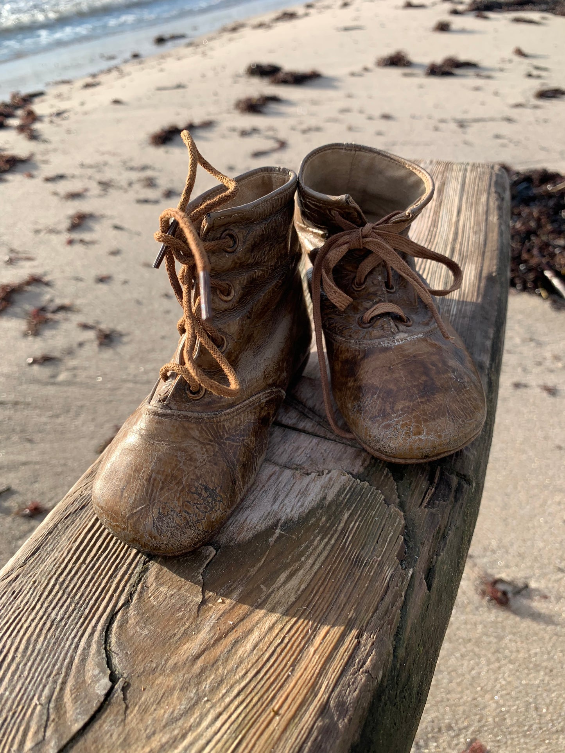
(1) How far is the pair of leather baby shoes from where the picture was taken?
Options: 11.5 cm | 24.8 cm | 7.9 cm | 16.9 cm
Solution: 24.8 cm
(2) How far is the brown leather baby shoe at pixel (212, 363) from where the picture was taken?
Options: 188.7 cm | 22.2 cm | 92.5 cm | 45.3 cm
Solution: 22.2 cm
(3) How far is the spot at (382, 543) from where the picture was taken?
Options: 21.3 cm | 10.4 cm
Solution: 21.3 cm
(4) How far is the spot at (377, 386) from where the picture was taken?
Options: 34.5 cm | 23.4 cm
Solution: 23.4 cm
(5) How far is the spot at (76, 571) from where the picture was taken?
Options: 31.2 cm | 21.0 cm
Solution: 21.0 cm
(6) How far is the spot at (346, 621) from where the picture was taken?
Options: 4.2 cm | 9.0 cm | 19.4 cm
Solution: 19.4 cm
(7) What's the straight distance from the pair of leather baby shoes at pixel (273, 339) over to the brown leather baby shoe at pixel (212, 363)?
Options: 2.2 cm | 3.4 cm
Solution: 3.4 cm
(8) What is the Euclidean distance between the spot at (377, 386) and the spot at (76, 571)?
Options: 11.6 cm | 3.2 cm | 6.1 cm
Solution: 11.6 cm
